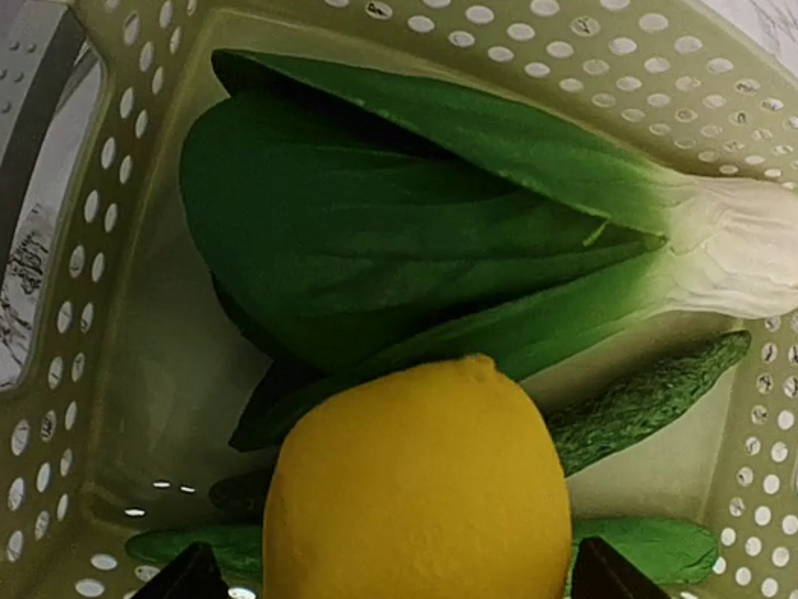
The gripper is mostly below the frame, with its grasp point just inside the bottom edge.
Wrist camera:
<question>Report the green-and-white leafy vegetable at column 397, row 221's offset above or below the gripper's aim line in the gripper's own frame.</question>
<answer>Up 0.057 metres</answer>
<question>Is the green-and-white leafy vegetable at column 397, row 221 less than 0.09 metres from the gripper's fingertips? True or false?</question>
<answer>True</answer>
